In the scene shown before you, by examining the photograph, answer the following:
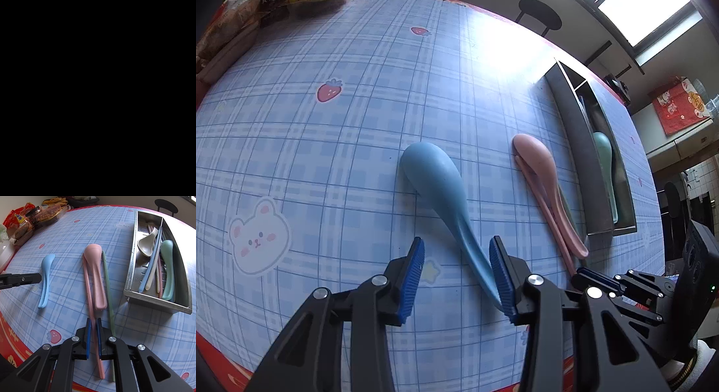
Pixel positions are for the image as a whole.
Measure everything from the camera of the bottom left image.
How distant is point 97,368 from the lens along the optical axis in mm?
104

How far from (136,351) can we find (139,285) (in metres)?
0.103

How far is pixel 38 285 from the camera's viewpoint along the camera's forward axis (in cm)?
18.1

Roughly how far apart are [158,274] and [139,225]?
183 mm

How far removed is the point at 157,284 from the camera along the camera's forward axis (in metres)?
0.130

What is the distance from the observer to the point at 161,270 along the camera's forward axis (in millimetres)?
139

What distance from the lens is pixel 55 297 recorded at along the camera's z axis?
0.523ft

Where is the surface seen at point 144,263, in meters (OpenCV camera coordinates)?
(0.085, -0.056, 0.152)

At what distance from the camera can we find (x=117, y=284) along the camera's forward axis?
0.483ft

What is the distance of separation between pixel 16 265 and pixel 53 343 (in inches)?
13.07

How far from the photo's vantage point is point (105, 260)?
164 millimetres

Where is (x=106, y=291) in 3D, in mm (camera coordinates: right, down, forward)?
(13, -4, 142)

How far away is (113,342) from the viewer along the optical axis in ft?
0.240

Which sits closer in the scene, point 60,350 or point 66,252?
point 60,350

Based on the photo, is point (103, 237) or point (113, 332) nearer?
point (113, 332)

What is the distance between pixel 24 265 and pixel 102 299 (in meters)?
0.288

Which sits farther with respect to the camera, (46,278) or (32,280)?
(46,278)
